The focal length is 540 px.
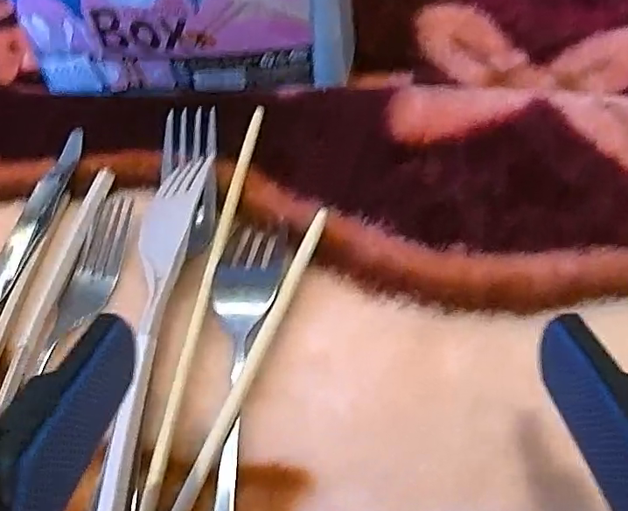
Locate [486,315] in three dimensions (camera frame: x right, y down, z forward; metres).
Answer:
(0.057, 0.021, 0.171)

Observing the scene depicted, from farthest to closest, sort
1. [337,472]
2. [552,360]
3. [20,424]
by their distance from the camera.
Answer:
[337,472] > [552,360] > [20,424]

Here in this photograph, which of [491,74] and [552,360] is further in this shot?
[491,74]

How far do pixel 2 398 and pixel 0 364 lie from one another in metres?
0.02

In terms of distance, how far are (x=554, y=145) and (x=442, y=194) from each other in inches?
2.20

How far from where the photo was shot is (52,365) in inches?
7.07

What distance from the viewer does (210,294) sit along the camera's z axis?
0.19 meters

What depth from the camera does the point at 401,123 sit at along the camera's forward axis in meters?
0.23

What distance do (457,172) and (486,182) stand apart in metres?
0.01

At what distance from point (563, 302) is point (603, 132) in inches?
3.50

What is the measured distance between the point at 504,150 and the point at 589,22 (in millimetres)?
130

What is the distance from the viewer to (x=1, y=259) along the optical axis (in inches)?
8.26

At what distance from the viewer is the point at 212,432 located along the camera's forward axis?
0.16 meters

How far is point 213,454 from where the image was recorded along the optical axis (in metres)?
0.16

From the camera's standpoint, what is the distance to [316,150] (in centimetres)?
22.4

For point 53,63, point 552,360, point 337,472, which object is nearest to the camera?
point 552,360

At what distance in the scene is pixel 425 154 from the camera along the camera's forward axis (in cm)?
21.4

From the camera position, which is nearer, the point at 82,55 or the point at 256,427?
the point at 256,427

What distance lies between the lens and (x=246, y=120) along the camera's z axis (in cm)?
24.0

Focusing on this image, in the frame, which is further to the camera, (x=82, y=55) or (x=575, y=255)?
(x=82, y=55)

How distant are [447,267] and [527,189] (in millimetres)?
49

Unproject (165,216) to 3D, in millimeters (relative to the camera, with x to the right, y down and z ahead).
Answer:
(-55, -14, 195)

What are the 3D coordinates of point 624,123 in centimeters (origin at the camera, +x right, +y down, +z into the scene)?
(13.9, -5.5, 20.6)
